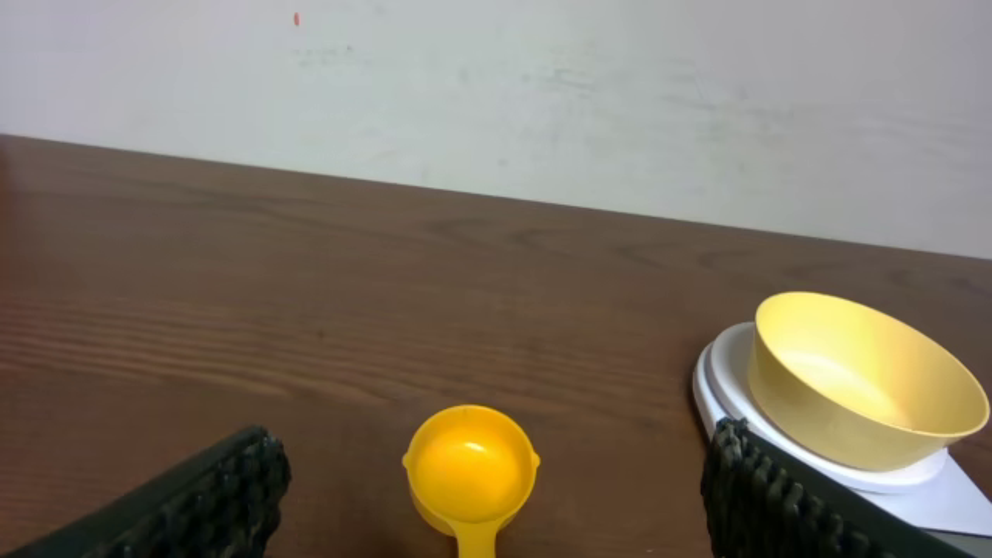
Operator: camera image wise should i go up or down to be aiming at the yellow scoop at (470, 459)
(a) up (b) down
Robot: b
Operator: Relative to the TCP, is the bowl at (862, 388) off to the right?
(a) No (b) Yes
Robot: b
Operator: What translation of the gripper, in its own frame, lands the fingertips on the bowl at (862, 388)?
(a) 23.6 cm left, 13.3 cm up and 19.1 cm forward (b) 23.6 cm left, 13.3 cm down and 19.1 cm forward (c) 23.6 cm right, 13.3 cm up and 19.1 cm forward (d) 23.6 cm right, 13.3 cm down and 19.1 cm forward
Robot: d
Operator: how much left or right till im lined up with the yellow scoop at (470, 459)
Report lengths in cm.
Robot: 1.6 cm left
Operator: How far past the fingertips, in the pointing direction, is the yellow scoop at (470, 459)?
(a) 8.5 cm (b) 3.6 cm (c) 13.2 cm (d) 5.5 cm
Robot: c
